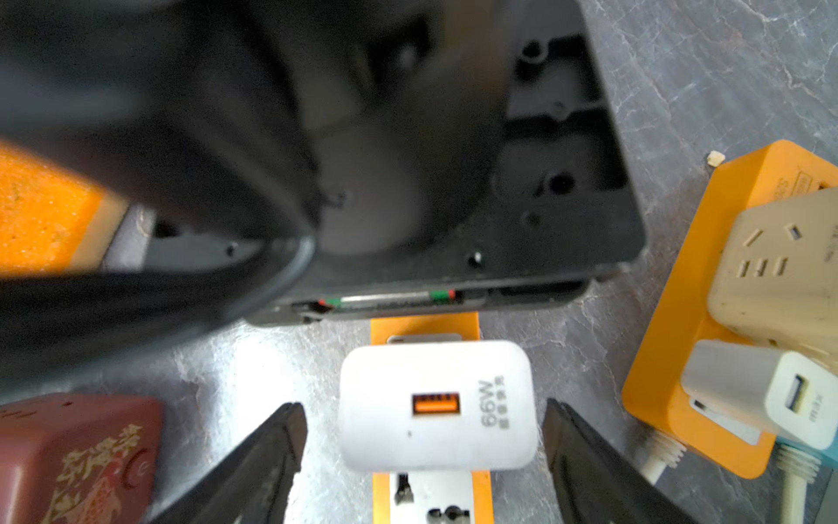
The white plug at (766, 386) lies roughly 0.118 m from the fingertips.
